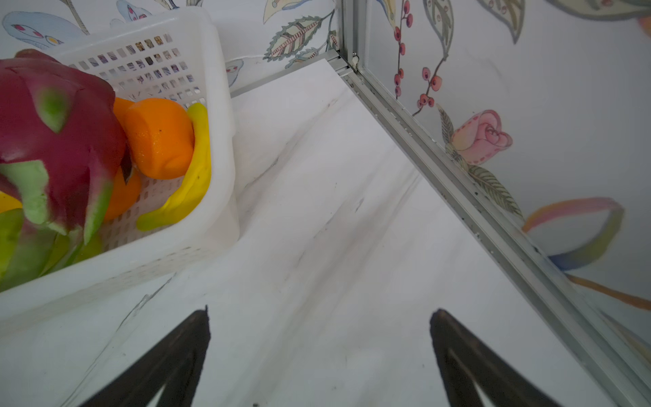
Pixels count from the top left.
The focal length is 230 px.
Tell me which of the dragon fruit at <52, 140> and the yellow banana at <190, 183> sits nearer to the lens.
The dragon fruit.
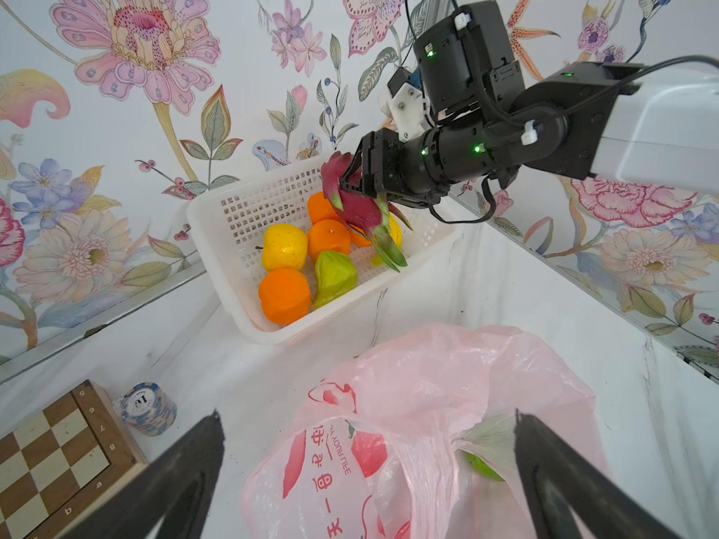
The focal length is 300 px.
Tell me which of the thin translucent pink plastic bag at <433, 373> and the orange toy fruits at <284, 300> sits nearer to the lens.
The thin translucent pink plastic bag.
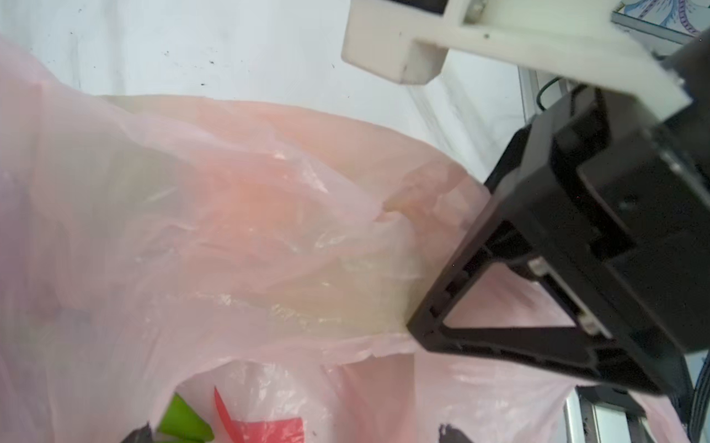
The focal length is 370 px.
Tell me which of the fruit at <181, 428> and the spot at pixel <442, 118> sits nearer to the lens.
The fruit at <181, 428>.
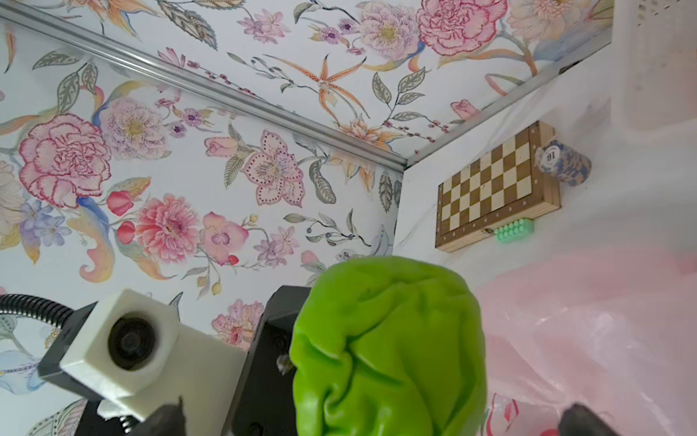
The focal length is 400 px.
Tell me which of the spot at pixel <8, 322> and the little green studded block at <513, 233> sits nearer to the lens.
The little green studded block at <513, 233>.
